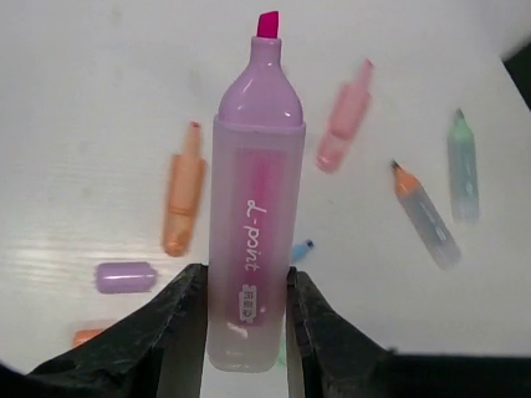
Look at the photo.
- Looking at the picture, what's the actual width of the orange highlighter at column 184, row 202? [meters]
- I'd put it at 0.028 m.
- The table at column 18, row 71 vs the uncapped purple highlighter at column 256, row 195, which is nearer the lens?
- The uncapped purple highlighter, by the look of it.
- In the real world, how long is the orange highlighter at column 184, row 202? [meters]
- My estimate is 0.115 m.
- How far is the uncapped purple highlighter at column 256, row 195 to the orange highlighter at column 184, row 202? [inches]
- 10.9 in or so.
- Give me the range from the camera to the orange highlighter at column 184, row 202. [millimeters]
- Its depth is about 396 mm.
